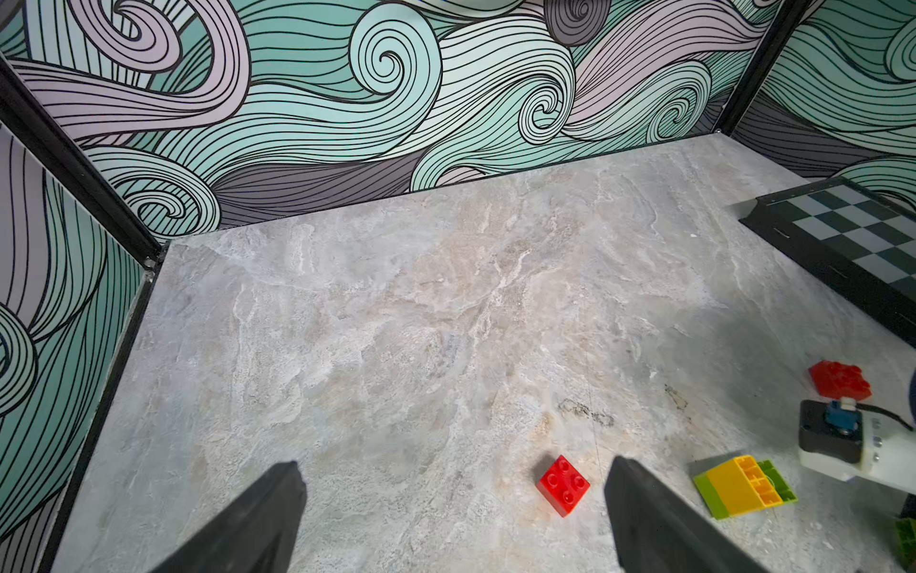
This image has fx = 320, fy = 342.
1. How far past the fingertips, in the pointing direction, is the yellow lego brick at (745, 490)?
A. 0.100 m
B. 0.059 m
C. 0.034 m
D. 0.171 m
A
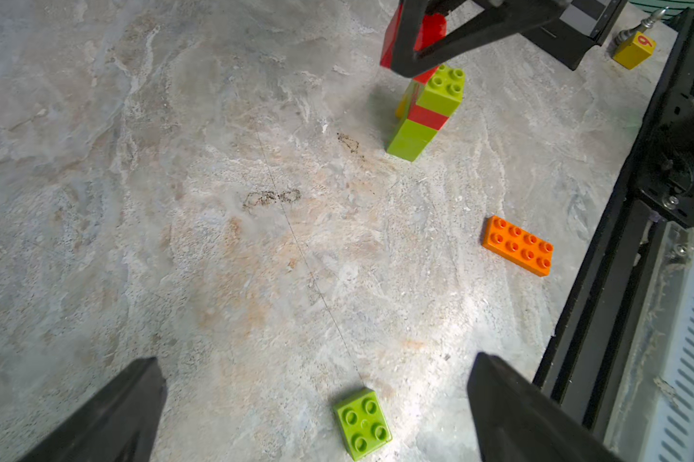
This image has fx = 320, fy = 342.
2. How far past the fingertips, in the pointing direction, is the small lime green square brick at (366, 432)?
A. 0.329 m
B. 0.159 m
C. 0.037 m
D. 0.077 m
D
